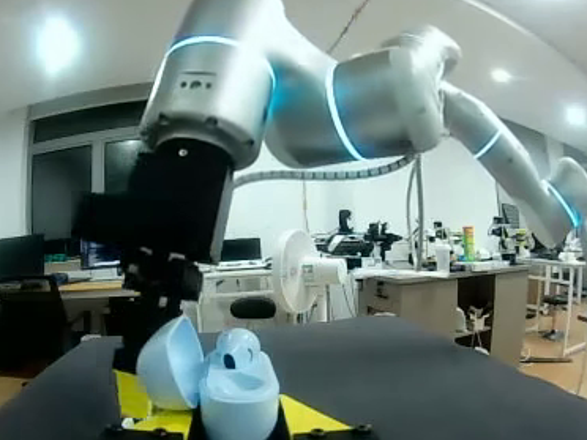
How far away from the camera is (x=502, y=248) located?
180.7cm

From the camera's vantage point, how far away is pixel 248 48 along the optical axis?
23.6 cm

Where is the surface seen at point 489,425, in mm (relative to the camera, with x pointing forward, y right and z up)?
(229, 197, -177)

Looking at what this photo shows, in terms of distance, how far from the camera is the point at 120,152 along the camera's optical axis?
277.9 centimetres

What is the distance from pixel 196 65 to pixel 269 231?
104.25 inches

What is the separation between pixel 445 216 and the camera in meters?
3.178

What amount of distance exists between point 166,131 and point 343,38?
2.661m

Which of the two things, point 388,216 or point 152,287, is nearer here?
point 152,287

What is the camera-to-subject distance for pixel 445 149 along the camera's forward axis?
10.697 feet

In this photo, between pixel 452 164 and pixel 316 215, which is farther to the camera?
pixel 452 164

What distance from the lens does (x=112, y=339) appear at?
574mm

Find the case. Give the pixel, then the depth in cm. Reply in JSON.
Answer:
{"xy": [239, 409], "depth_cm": 8.8}

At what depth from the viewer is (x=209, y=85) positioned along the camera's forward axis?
21.6 cm

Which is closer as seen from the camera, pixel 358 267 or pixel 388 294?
pixel 388 294

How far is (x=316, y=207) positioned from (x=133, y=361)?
278.8cm

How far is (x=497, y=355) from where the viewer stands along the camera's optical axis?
1.629m

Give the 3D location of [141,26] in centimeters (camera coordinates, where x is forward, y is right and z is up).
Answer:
(190.1, -98.7, 144.1)

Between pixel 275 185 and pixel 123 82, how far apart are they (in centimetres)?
170.4
